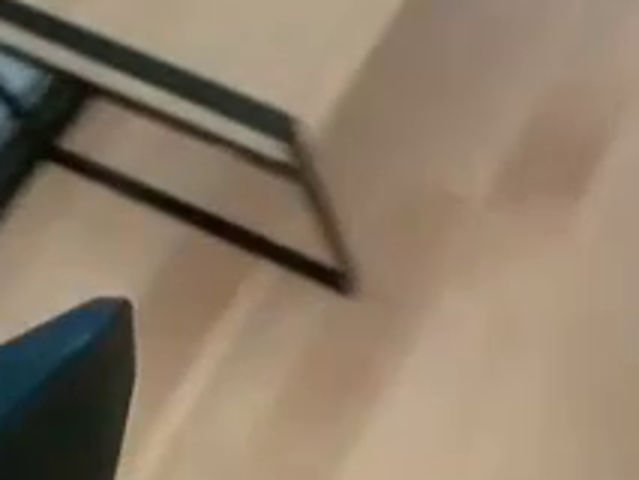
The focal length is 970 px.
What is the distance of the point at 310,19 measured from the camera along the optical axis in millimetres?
407

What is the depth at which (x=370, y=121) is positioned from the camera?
555 millimetres

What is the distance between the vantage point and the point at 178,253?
0.53 metres

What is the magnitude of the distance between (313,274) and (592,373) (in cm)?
14.9

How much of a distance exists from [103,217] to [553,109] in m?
0.26

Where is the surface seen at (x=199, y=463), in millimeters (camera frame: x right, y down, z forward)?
(-58, 108, 478)

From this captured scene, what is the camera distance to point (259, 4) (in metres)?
0.41

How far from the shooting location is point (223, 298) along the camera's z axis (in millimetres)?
516

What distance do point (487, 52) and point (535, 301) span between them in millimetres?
161

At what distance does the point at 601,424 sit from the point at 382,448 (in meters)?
0.10

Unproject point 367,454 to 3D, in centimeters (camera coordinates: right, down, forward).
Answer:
(2.3, 10.2, 47.0)

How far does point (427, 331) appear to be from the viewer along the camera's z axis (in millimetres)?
495

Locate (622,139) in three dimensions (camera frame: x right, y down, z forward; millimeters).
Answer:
(168, -56, 531)

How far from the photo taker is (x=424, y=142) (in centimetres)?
54.5

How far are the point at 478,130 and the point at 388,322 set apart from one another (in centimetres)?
12.5

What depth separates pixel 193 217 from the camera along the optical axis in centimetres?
53.8

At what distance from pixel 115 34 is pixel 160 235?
0.484 feet

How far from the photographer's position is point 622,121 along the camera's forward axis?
1.759 ft
